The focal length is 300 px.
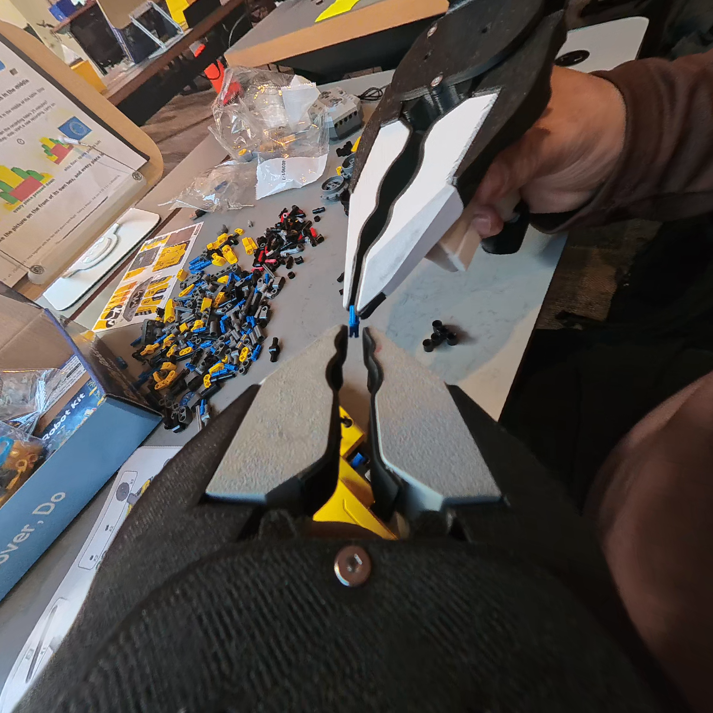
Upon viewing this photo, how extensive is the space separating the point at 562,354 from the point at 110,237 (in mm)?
728

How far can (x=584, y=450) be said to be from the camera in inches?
9.57

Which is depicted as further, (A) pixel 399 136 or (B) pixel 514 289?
(B) pixel 514 289

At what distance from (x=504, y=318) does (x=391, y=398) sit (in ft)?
0.558

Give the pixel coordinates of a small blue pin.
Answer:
(352, 322)

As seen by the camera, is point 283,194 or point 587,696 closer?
point 587,696

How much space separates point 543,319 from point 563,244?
79.3 cm

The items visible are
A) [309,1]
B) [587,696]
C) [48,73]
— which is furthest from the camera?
[309,1]

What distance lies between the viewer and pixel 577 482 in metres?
0.239

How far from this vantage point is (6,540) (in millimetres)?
225

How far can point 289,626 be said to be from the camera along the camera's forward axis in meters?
0.043

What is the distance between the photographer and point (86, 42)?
354.8 centimetres

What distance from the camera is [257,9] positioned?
5.634ft

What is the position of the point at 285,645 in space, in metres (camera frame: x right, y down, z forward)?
(-0.010, 0.040, 0.042)

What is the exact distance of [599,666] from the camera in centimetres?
4.0

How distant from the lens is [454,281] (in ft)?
0.833

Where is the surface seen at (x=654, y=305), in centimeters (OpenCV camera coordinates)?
(61.0, -10.5, 61.2)

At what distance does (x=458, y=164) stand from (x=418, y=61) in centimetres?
8.2
